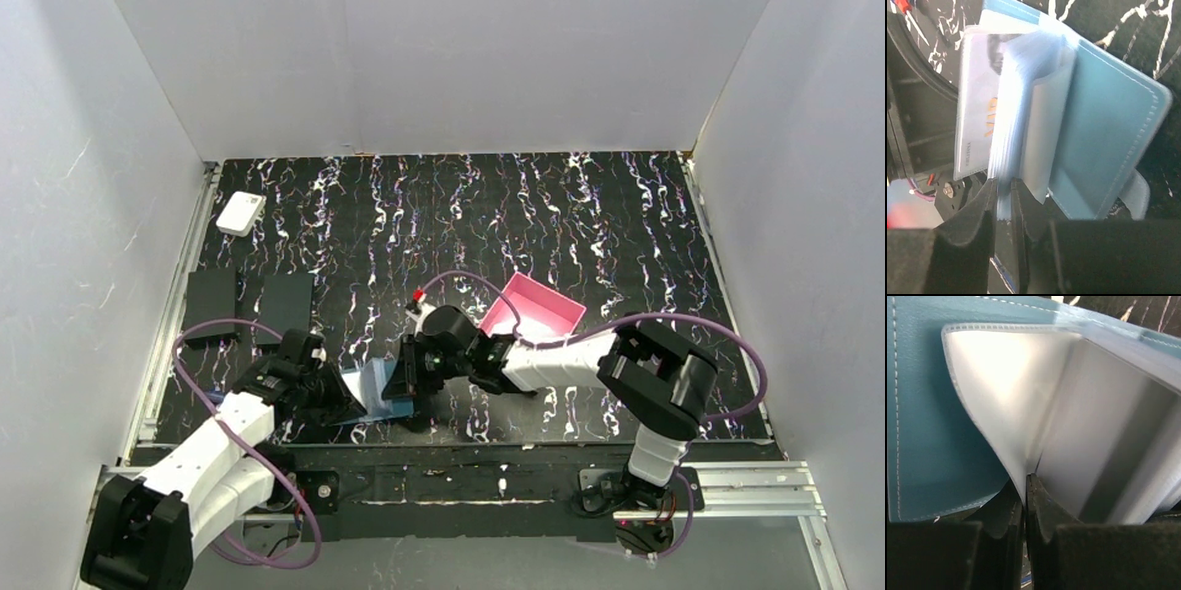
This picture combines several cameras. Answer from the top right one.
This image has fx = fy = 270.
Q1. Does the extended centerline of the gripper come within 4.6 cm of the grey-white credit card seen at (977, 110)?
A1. Yes.

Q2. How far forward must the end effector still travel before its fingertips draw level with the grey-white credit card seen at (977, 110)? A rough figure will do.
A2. 3 cm.

